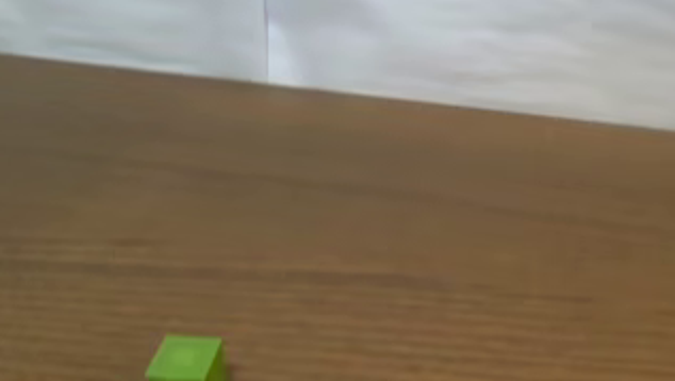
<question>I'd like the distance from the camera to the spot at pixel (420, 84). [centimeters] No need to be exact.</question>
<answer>63 centimeters</answer>
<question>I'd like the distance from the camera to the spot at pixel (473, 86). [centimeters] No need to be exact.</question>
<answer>62 centimeters</answer>
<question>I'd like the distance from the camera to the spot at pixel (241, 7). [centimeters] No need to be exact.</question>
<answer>64 centimeters</answer>
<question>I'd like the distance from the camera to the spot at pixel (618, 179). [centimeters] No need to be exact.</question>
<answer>51 centimeters</answer>
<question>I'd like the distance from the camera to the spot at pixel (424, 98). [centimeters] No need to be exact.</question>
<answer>64 centimeters</answer>
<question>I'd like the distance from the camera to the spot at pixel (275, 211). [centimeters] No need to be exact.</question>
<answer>48 centimeters</answer>
